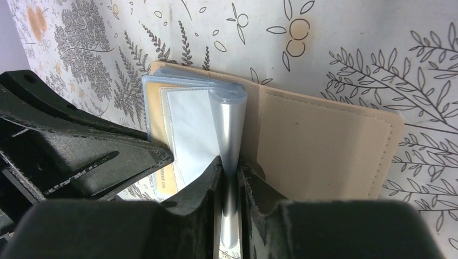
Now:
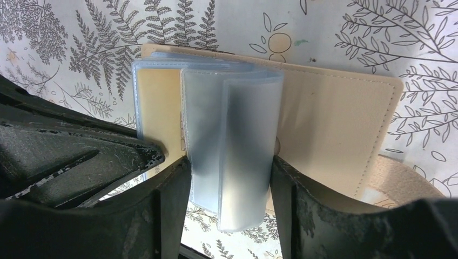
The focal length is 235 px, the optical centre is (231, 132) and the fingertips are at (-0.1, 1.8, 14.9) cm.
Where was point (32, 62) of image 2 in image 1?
[93, 99]
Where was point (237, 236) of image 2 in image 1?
out of view
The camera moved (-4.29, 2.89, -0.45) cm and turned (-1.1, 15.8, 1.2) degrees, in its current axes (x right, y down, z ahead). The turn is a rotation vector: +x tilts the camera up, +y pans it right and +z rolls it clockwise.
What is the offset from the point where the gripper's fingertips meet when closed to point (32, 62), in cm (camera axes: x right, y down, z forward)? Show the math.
Same point in image 1: (93, 99)
Lens distortion: small
Without the rotation = (93, 99) rotated by (1.1, -15.8, -1.2) degrees = (-16, 90)
Parallax in x = -16 - 32 = -48 px
Pixels from centre = -16 - 231 = -247 px
Depth = (focal length * move right - pixels from centre * move ahead) / parallax = (235 * (-4.29) - (-247) * (-0.45)) / (-48) = (-1008.15 - 111.15) / (-48) = -1119.3 / (-48) = 23.3 cm
Right of the camera ≈ -20.0 cm
Down from the camera ≈ -7.1 cm
Offset = (right, down, depth) - fingertips = (-20.0, -7.1, 23.3) - (-0.1, 1.8, 14.9) = (-19.9, -8.9, 8.4) cm
Would closing now pinch that exact spot? no
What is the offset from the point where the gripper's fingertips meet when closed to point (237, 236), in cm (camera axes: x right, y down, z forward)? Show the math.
Same point in image 1: out of view, so can't triangulate
Depth ≈ 19.6 cm
Right of the camera = (x - centre x) * depth / focal length = (237 - 231) * 19.6 / 235 = 0.5 cm
Down from the camera = (y - centre y) * depth / focal length = (236 - 132) * 19.6 / 235 = 8.7 cm
Offset = (right, down, depth) - fingertips = (0.5, 8.7, 19.6) - (-0.1, 1.8, 14.9) = (0.6, 6.9, 4.7) cm
Would closing now pinch that exact spot? no
